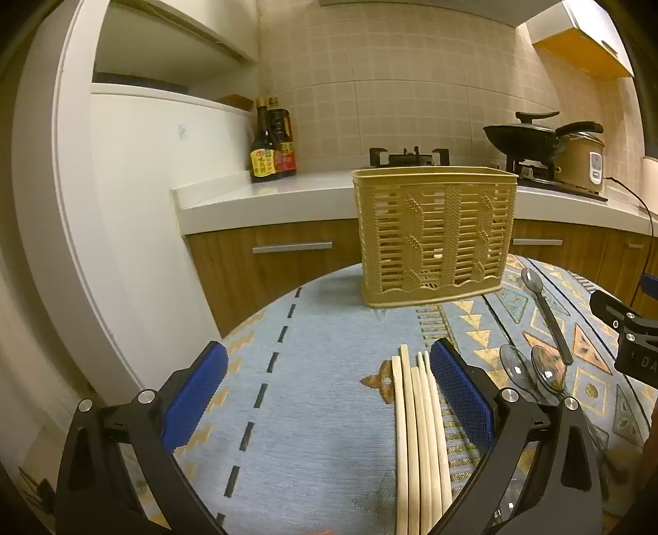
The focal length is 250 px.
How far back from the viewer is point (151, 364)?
1.060ft

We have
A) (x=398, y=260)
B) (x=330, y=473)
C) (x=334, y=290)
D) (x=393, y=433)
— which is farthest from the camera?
(x=334, y=290)

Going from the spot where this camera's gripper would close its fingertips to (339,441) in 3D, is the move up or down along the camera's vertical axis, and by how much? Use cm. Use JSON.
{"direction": "down", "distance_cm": 8.1}

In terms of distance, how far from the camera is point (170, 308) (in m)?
0.392

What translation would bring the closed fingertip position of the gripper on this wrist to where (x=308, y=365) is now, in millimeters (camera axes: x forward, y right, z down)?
(87, -19, 48)

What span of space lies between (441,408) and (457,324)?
10.5cm

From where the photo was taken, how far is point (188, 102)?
399 millimetres

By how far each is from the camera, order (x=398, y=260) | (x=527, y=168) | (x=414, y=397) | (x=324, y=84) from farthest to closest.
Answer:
(x=324, y=84), (x=527, y=168), (x=398, y=260), (x=414, y=397)

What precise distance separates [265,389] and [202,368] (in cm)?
12.8

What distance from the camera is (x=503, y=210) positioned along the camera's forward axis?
8.73 inches

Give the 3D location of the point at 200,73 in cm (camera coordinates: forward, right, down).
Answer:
(65.2, -49.9, -77.7)

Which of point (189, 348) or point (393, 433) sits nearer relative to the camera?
point (393, 433)

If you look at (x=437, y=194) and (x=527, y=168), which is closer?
(x=437, y=194)

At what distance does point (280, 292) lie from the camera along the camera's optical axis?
1.571 feet

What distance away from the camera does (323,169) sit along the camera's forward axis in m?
0.901

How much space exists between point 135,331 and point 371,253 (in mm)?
362

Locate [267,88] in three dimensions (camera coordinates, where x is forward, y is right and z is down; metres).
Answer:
(0.771, -0.242, -0.718)

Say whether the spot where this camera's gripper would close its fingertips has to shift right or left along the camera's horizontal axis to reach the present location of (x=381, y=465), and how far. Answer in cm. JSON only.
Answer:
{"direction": "right", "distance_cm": 3.4}

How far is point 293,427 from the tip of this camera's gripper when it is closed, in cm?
8.8

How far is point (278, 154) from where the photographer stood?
684 millimetres

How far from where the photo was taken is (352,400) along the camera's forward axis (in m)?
0.179

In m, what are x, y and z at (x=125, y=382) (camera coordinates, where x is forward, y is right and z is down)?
(0.272, -0.318, 0.170)

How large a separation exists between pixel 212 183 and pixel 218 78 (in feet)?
2.117

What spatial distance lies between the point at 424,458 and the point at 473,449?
3.6 cm

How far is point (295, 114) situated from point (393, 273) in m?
0.839

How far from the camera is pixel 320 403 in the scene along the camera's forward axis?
17.9cm

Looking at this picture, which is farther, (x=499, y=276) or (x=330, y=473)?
(x=499, y=276)
